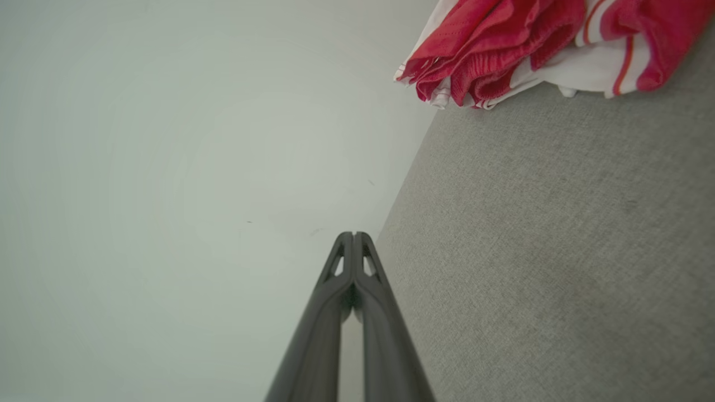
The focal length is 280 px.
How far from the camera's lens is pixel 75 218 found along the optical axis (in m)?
0.678

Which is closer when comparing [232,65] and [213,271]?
[232,65]

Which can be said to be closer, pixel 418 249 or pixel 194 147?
pixel 418 249

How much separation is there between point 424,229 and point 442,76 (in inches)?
6.35

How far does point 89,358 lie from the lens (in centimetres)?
85.4

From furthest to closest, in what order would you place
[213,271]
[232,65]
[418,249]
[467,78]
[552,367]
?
1. [213,271]
2. [232,65]
3. [418,249]
4. [467,78]
5. [552,367]

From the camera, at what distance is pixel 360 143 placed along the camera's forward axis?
606mm

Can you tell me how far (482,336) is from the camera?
0.190 metres

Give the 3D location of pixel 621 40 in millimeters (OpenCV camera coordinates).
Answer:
(144, -97, 142)

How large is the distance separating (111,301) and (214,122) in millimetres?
631

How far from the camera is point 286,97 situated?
0.570 meters

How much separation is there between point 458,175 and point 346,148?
379 millimetres

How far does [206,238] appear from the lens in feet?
2.332

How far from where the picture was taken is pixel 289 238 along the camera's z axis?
27.98 inches

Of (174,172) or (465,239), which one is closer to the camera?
(465,239)

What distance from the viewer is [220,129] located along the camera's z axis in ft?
1.969

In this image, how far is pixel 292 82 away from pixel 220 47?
0.150m

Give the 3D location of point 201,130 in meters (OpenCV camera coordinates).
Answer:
(-0.334, -0.195, 0.599)

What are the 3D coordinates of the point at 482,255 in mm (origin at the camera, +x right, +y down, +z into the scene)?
(96, 27, 209)

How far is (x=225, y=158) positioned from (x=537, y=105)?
0.609 metres

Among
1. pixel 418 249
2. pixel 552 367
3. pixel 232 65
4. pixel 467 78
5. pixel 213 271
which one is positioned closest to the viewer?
pixel 552 367

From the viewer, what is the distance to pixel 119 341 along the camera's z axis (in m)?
0.843

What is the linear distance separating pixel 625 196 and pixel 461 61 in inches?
4.98
